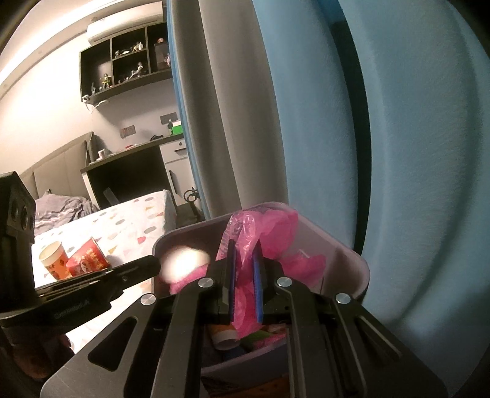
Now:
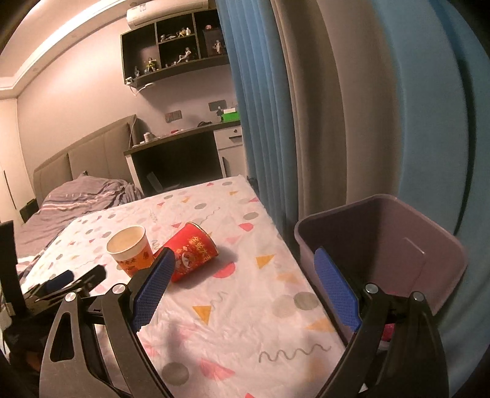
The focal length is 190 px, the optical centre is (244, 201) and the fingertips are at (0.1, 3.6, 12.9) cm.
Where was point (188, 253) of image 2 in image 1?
[85, 261]
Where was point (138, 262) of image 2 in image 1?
[56, 268]
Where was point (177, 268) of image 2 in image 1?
[78, 273]
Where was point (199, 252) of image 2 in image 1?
[92, 260]
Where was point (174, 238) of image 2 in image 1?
[80, 250]
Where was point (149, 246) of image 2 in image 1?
[65, 256]
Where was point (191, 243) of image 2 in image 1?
[87, 253]
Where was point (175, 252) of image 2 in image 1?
[77, 260]
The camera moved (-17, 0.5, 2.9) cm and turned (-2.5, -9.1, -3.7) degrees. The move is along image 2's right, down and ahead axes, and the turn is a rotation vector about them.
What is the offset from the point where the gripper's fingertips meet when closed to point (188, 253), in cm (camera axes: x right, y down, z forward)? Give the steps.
Match in image 1: (85, 261)
Lens distortion: too large to triangulate
Depth ≈ 25.6 cm
Right of the camera ≈ -7.9 cm
Down from the camera ≈ 7.5 cm
From the fingertips = (right, down, depth) - fingertips = (-7.9, 7.5, 25.6) - (0.1, 3.6, 12.9) = (-8.0, 3.9, 12.7) cm
Is that point where the fingertips would close? no
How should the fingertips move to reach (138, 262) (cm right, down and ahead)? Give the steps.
Match in image 1: (56, 268)
Lens distortion: too large to triangulate
Depth ≈ 24.0 cm
Right of the camera ≈ -15.7 cm
Down from the camera ≈ 9.1 cm
From the fingertips = (right, down, depth) - fingertips = (-15.7, 9.1, 24.0) - (0.1, 3.6, 12.9) = (-15.8, 5.5, 11.1) cm
Is that point where the fingertips would close? no
